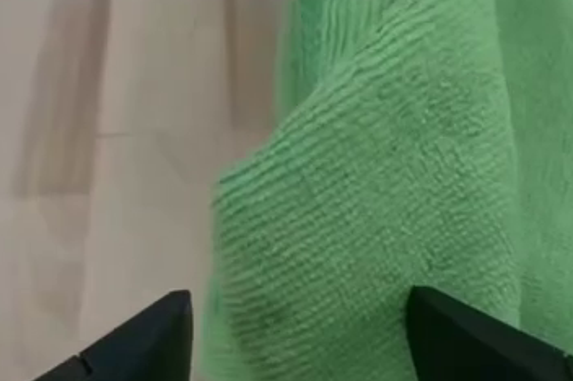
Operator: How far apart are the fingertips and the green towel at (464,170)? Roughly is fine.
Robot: 4 centimetres
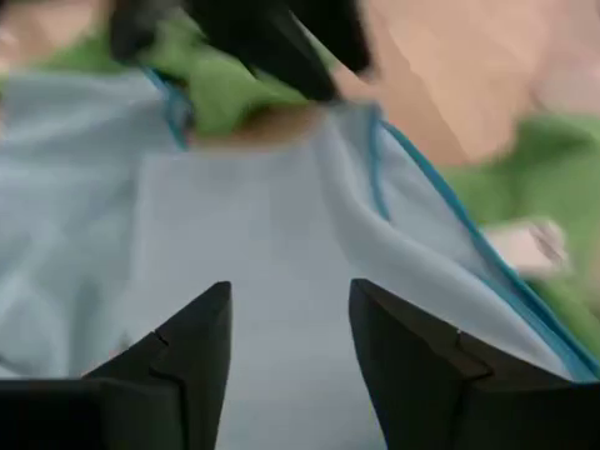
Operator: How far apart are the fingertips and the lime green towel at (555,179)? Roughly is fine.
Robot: 20 centimetres
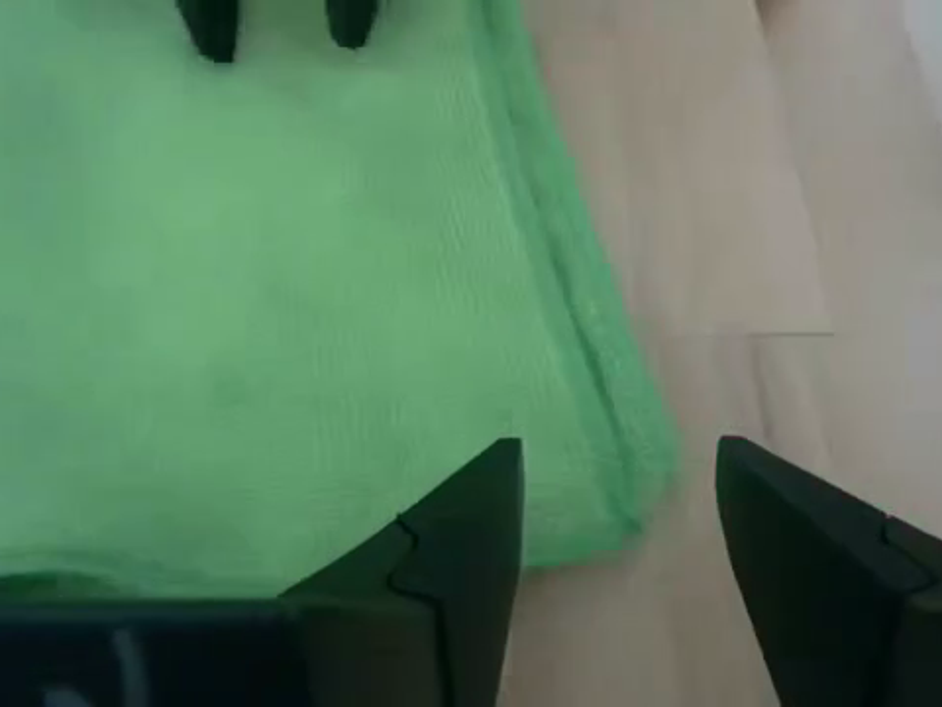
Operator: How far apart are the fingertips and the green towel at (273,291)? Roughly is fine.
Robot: 9 centimetres
